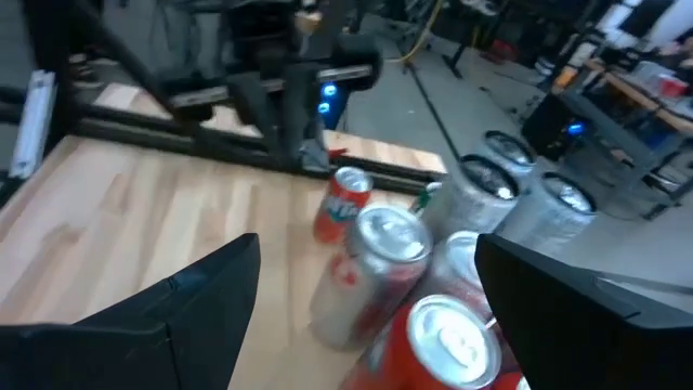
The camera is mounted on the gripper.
Starting at the camera, which would the arm touch after the longer straight move, the red can at <350, 185> or the tall silver can at <470, 205>? Format: JSON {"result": "the red can"}
When the red can at <350, 185> is pulled away from the tall silver can at <470, 205>, which side of the red can at <350, 185> goes last, right or left? Format: JSON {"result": "right"}
For which would a laser rangefinder at the camera measure a shorter light flight time: the red can at <350, 185> or the silver lid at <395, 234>? Format: JSON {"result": "the silver lid"}
If a cover slid in from the right edge of the image, would the red can at <350, 185> be hidden after or before the tall silver can at <470, 205>? Format: JSON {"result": "after"}
